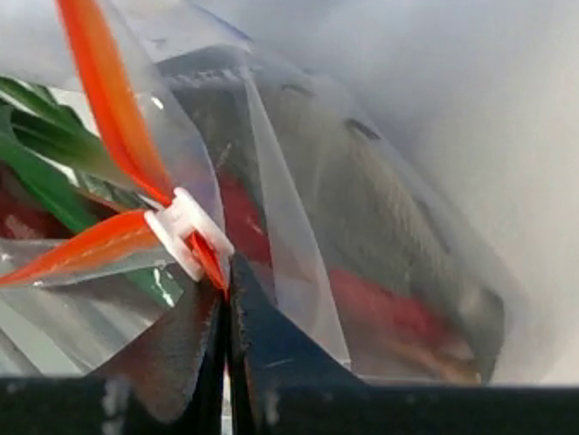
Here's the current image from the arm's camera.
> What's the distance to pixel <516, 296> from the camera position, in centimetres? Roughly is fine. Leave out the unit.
31
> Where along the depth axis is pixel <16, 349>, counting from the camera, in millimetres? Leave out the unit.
403
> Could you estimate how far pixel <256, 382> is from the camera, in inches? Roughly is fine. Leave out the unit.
3
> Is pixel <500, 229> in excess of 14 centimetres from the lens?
Yes.
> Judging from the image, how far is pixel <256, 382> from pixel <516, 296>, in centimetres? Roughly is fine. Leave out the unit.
26
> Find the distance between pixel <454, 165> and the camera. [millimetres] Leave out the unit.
328
